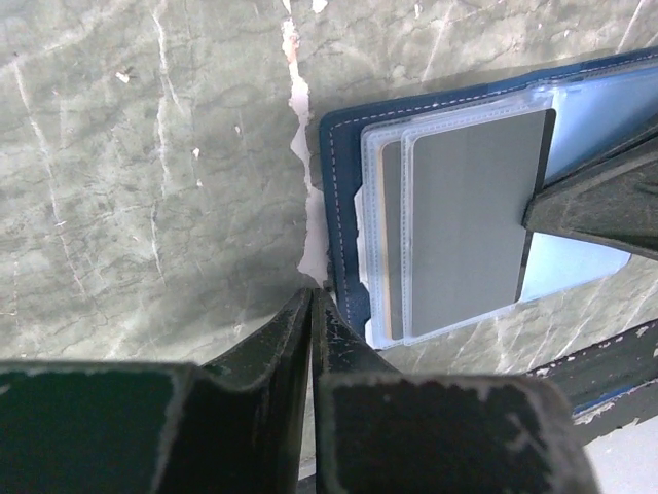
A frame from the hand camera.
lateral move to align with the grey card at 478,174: 50 millimeters to the right.
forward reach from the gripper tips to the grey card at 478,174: 27 millimeters.
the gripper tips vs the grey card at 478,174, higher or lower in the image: Lower.
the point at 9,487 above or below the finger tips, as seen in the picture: Below.
